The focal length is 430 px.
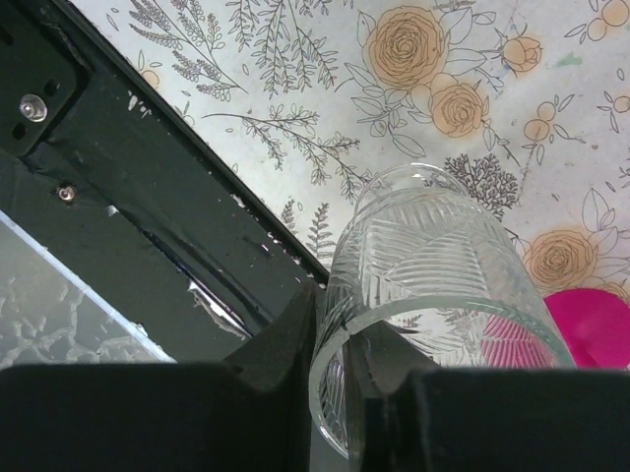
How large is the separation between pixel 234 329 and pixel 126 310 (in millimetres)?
74

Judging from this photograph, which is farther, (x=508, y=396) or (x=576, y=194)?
(x=576, y=194)

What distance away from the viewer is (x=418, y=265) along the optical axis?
10.8 centimetres

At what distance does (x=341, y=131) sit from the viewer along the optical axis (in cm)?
23.1

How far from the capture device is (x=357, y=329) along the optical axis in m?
0.10

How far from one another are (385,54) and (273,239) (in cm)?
12.0

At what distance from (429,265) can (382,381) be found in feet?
0.15

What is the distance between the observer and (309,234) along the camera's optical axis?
10.02 inches

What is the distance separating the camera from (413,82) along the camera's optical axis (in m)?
0.22

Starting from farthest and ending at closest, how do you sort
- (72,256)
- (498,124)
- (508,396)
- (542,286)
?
(72,256), (542,286), (498,124), (508,396)

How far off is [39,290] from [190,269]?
4.34 inches

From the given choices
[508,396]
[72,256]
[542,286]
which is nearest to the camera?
[508,396]

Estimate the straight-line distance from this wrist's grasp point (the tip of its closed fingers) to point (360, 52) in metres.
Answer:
0.13

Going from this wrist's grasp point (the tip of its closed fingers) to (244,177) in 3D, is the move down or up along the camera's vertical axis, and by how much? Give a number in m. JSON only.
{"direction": "up", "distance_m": 0.054}

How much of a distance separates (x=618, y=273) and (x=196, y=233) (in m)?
0.25

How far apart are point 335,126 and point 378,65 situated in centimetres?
3.8

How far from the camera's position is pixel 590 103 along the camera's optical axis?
20.9cm

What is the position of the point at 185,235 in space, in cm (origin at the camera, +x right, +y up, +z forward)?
(-7.9, 0.0, 26.5)

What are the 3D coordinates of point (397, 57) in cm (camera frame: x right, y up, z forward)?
(4.2, 9.1, 21.5)

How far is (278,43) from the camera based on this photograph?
0.22m

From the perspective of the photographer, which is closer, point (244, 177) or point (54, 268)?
point (244, 177)

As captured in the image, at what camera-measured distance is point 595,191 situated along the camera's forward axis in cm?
22.3

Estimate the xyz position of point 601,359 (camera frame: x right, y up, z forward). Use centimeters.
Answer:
(17.6, -7.6, 25.0)

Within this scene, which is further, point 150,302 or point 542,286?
point 150,302

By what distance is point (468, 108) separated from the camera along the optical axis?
218 millimetres

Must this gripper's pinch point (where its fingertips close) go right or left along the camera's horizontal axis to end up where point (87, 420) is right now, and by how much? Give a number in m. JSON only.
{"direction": "left", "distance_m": 0.023}

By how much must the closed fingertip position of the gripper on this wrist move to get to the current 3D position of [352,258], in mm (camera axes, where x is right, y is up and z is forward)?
(5, 14, -25)
